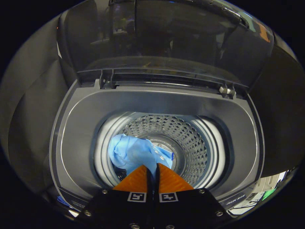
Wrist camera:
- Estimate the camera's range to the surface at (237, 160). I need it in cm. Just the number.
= 14.8
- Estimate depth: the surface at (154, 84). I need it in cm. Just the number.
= 17.8
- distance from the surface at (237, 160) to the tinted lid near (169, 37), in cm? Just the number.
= 27.1
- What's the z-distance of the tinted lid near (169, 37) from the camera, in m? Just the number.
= 0.109
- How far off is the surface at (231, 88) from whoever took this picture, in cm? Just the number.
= 16.8
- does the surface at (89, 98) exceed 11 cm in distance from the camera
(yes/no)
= Yes
